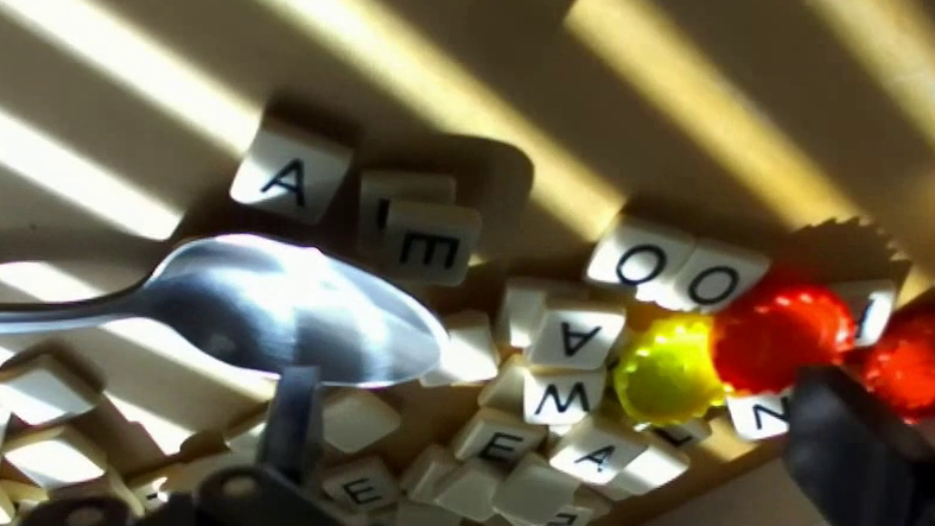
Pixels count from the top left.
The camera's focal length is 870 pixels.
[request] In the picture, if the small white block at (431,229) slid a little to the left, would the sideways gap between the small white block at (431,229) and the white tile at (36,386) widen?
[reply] no
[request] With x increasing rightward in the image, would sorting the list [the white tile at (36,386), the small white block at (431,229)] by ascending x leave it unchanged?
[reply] yes
